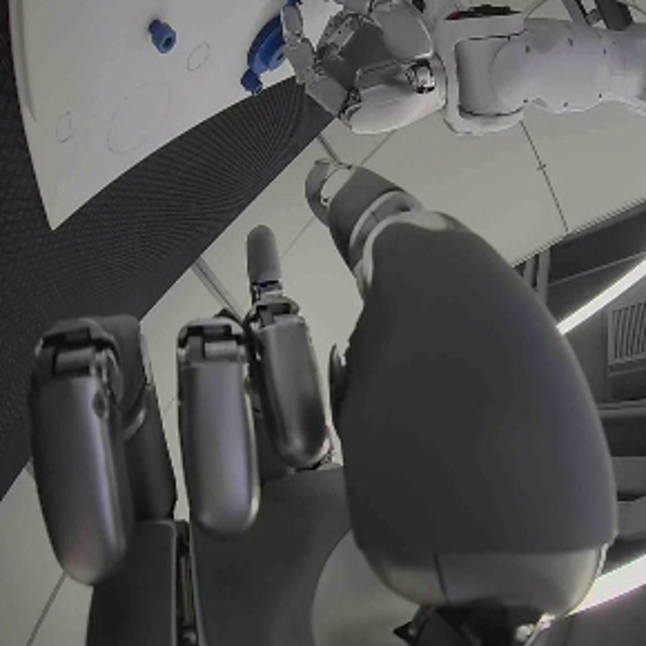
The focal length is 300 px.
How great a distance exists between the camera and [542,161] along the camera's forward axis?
108.6 cm

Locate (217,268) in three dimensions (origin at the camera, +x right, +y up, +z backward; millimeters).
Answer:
(-455, 182, -1239)

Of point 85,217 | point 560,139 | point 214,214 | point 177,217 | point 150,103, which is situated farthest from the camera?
point 560,139

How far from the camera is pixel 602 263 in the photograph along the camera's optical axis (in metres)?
2.038

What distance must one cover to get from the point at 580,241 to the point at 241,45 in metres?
3.176

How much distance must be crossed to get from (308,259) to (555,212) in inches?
48.35

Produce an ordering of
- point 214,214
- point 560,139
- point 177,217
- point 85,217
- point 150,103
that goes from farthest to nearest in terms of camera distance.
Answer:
point 560,139 > point 214,214 > point 177,217 > point 85,217 > point 150,103

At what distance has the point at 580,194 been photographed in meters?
1.060

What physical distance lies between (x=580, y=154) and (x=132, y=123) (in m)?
1.644

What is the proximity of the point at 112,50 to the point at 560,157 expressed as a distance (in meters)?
1.609

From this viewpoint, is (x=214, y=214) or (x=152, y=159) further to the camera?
(x=214, y=214)

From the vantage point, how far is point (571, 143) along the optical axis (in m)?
0.987

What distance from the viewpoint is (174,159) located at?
32.0 centimetres

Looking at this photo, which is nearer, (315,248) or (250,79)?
(250,79)

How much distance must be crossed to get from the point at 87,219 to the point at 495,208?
1.528m

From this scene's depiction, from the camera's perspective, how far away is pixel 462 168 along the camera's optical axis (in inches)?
49.33

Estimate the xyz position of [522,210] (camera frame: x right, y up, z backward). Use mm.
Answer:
(969, 429, -1217)

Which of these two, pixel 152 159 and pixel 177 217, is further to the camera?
pixel 177 217

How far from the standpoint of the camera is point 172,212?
17.22 inches

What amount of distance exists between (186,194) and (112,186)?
0.643ft

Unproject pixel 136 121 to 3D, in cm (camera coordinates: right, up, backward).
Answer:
(-15.4, 12.7, -19.6)

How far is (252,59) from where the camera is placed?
0.833 feet

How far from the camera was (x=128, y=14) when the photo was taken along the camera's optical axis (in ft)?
0.357
